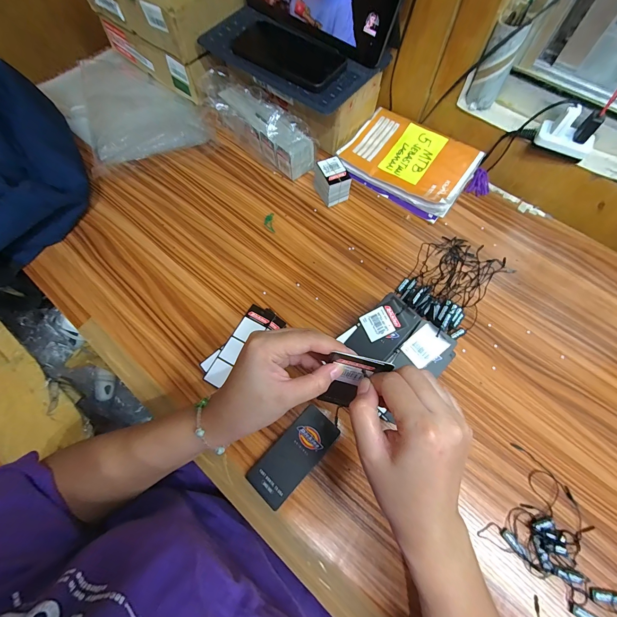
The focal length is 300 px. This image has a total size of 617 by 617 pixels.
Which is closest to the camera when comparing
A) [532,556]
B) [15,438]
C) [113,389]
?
[532,556]

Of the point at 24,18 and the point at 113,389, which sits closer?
the point at 113,389

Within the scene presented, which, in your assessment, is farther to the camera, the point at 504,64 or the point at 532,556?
the point at 504,64

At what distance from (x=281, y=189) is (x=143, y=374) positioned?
358mm

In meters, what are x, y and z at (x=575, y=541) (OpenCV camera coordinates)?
(0.286, 0.250, 0.322)

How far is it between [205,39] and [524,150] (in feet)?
1.734

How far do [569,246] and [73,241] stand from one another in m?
0.776

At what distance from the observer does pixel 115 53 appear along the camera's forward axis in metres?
0.651

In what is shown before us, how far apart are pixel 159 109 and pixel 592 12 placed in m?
0.666

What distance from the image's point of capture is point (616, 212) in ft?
1.435

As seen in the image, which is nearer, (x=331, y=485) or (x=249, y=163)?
(x=331, y=485)

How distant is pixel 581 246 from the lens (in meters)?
0.464

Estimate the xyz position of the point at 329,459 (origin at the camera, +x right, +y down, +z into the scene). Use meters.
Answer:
(0.025, 0.177, 0.352)

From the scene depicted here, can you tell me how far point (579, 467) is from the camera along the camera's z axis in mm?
348

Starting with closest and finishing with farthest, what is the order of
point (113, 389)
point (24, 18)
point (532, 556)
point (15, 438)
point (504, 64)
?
point (532, 556) < point (15, 438) < point (504, 64) < point (113, 389) < point (24, 18)

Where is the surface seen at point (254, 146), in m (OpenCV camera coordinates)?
(-0.095, -0.287, 0.533)

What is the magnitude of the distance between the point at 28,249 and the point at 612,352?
2.754 ft

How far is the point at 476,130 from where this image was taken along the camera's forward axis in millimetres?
485

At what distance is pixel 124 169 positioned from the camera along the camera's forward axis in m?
0.525

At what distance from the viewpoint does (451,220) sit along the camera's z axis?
47.9cm

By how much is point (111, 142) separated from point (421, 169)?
516mm

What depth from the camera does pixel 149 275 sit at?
0.453m

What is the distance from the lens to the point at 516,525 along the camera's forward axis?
1.080 ft
